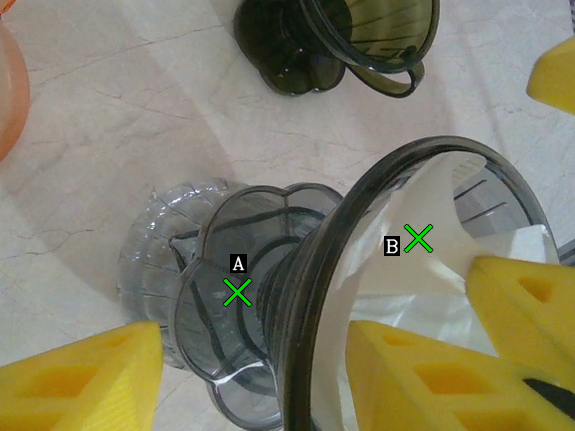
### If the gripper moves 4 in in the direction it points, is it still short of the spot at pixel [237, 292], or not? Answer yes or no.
no

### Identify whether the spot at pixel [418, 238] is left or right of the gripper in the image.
Should be right.

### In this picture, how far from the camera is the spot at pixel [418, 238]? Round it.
Somewhere near 3 in.

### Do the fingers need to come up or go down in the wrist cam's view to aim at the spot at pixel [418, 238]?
Go up.

